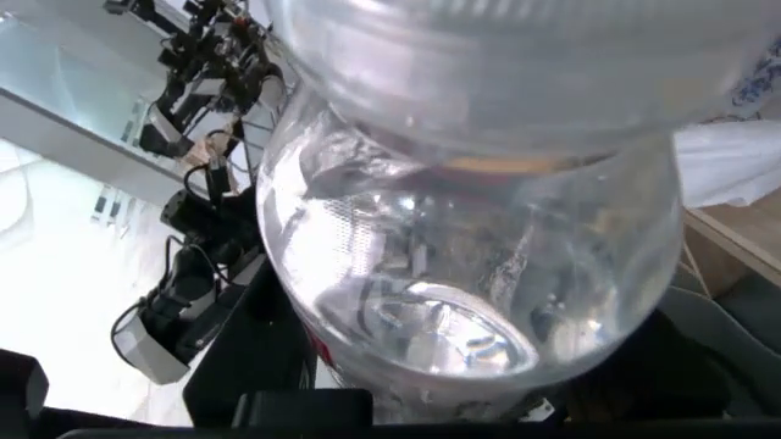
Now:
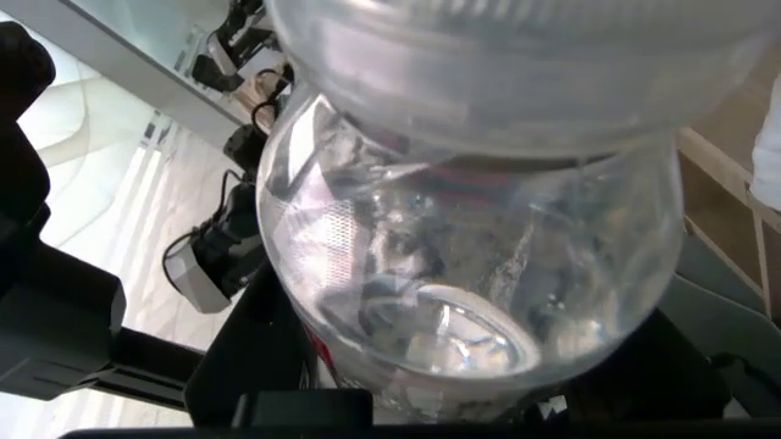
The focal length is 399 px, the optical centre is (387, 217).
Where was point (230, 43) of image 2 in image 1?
[171, 111]
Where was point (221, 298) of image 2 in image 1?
[178, 365]
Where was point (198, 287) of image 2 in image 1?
[151, 357]
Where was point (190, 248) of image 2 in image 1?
[139, 319]
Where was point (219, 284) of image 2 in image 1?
[173, 351]
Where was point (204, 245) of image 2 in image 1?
[152, 314]
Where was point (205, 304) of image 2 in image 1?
[161, 374]
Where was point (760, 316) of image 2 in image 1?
[702, 297]
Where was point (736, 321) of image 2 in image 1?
[683, 304]
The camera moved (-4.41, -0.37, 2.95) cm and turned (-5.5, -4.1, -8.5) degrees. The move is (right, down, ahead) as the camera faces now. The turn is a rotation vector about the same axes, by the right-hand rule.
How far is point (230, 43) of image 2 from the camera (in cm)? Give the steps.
Same point in image 1: (171, 111)
Lens distortion: small
Corrected for the turn = (171, 111) rotated by (5.5, 4.1, 8.5) degrees = (221, 44)
Disparity in x = 221 - 230 = -9 px, too small to triangulate
Depth: about 164.3 cm
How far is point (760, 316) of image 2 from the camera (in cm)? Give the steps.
Same point in image 1: (702, 297)
Lens distortion: too large to triangulate
Depth: about 89.4 cm
